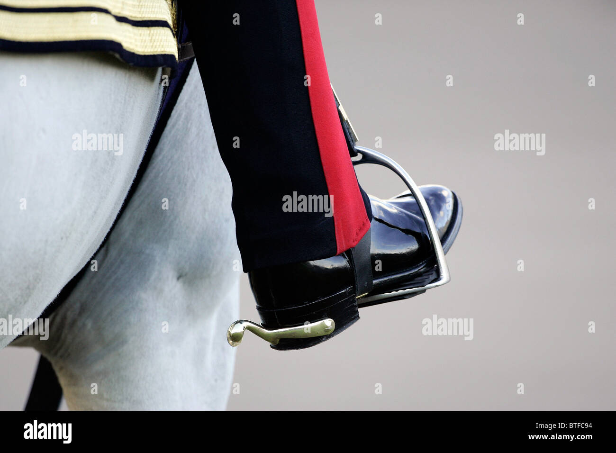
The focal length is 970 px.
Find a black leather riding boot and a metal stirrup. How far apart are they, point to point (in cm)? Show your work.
Black leather riding boot: at (358, 268), depth ≈ 99.9 cm
Metal stirrup: at (424, 212), depth ≈ 108.0 cm
Difference across the image ≈ 9.8 cm
Depth difference = 108.0 - 99.9 = 8.1 cm
Straight-line distance = √(difference across the image² + depth difference²) = √(9.8² + 8.1²) = 12.7 cm
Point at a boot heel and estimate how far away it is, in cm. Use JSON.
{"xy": [312, 315], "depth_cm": 97.7}
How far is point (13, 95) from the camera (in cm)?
76.5
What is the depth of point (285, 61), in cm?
89.7
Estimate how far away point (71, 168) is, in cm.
79.9
